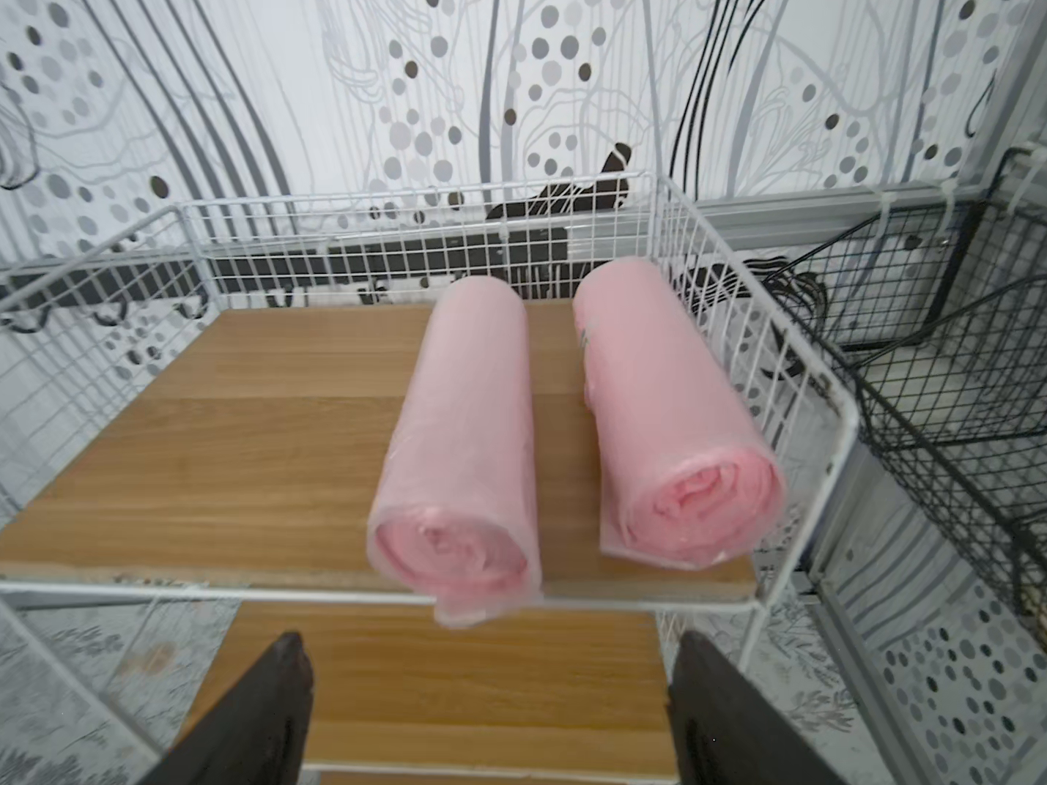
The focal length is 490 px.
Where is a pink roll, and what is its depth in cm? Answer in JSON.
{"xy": [694, 482], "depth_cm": 15.2}
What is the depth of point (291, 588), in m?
0.180
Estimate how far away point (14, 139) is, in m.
0.375
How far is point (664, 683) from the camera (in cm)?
28.3
